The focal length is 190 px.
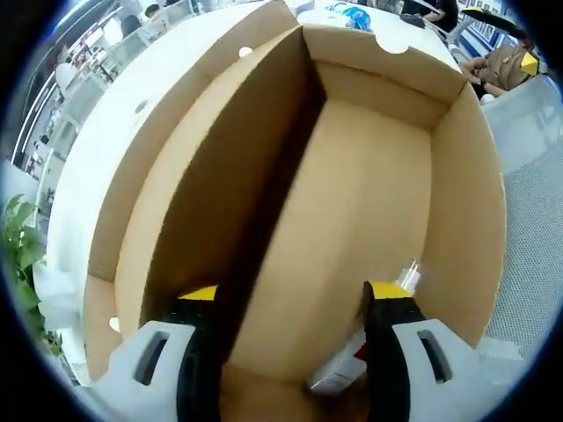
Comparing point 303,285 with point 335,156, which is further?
point 335,156

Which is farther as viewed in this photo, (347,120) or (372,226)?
(347,120)

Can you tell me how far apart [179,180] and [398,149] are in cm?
18.1

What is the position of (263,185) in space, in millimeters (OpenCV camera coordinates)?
(-20, -15, 142)

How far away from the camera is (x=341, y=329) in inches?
4.64

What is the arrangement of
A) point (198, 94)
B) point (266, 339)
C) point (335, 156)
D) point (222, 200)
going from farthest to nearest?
1. point (198, 94)
2. point (335, 156)
3. point (266, 339)
4. point (222, 200)

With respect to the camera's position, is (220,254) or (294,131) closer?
(220,254)

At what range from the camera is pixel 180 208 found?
68 millimetres

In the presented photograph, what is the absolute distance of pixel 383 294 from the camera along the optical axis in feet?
0.28

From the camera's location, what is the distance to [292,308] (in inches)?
5.03

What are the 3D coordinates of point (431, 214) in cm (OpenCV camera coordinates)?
(12.4, 0.9, 12.8)

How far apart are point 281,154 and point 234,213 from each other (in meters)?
0.07

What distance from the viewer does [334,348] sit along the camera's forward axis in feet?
0.37

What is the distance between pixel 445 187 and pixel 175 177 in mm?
185

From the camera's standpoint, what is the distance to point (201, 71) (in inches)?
7.01

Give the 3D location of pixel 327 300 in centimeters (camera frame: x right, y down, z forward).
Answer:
(2.9, 7.3, 12.7)

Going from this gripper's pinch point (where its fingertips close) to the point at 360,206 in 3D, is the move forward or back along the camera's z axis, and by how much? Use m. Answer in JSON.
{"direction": "forward", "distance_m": 0.020}

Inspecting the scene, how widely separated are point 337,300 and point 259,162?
0.12m

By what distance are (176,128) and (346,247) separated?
0.714 ft

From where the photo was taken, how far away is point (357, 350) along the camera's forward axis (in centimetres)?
9.5

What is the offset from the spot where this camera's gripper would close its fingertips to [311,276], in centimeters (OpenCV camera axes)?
(2.0, 0.4, 0.9)

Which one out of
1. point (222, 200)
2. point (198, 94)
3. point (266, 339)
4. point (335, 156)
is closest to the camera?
point (222, 200)

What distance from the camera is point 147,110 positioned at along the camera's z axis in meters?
0.23

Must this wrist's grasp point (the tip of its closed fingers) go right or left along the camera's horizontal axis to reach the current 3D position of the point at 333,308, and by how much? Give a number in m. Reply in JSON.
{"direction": "right", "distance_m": 0.037}

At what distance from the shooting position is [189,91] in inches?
7.03

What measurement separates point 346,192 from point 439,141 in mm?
117

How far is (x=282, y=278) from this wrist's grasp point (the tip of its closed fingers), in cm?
1.3
